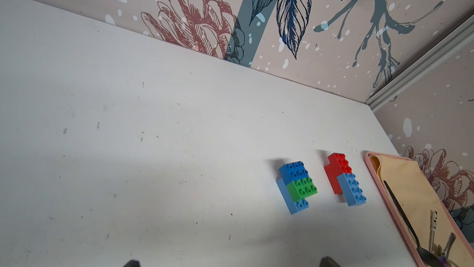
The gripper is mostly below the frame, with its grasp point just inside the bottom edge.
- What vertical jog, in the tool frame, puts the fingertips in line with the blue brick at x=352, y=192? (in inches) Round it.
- Down by 6in.
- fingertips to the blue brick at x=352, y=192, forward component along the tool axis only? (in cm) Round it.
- 26cm.
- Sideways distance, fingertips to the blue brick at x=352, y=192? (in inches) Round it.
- Right by 10in.
